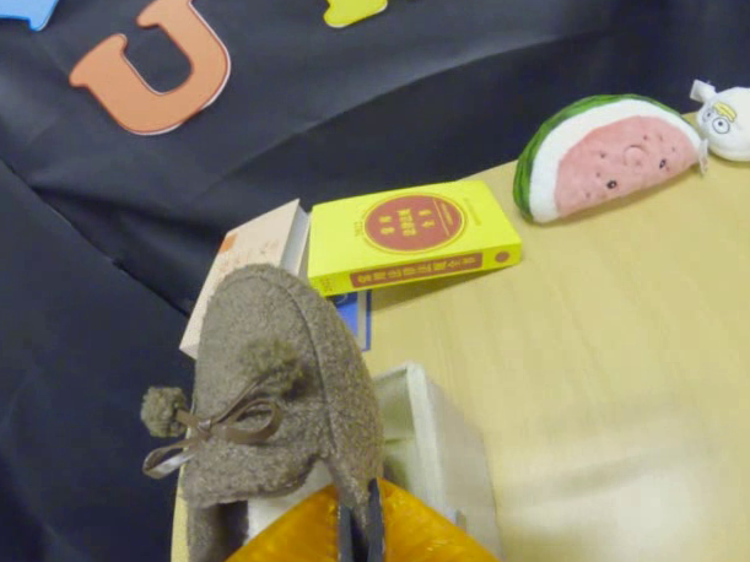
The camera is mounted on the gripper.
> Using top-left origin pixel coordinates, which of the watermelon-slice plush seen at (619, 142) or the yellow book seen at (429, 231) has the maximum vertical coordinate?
the yellow book
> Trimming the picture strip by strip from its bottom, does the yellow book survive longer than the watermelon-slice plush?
no
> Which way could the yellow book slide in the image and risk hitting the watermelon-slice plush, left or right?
right
